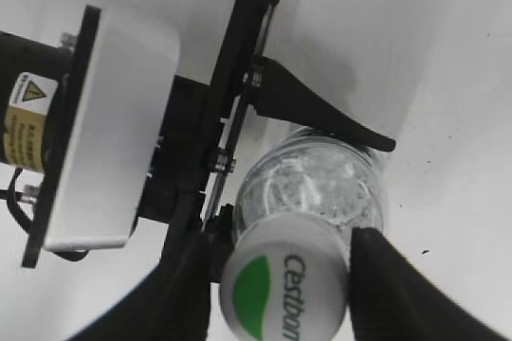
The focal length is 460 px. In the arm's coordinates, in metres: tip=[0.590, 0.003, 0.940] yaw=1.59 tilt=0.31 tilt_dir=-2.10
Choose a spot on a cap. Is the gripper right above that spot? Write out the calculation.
Cap: pixel (283, 299)
Spot straight below the gripper: (280, 263)
Error right in the picture ≈ 0.004 m
Error up in the picture ≈ -0.002 m
Picture right, in the arm's axes = (cos(yaw), sin(yaw)) = (cos(1.59), sin(1.59)) = (-0.019, 1.000)
Picture up, in the arm's axes = (-sin(yaw), cos(yaw)) = (-1.000, -0.019)
Move = error right * picture right + error up * picture up = 0.004 * (-0.019, 1.000) + (-0.002) * (-1.000, -0.019) = (0.002, 0.004) m
New position = tip + move = (0.590, 0.003) + (0.002, 0.004) = (0.592, 0.007) m
Length of the move = sqrt(0.002^2 + 0.004^2) = 0.004 m
Lined up (within 0.02 m)? 0.004 < 0.02, so yes
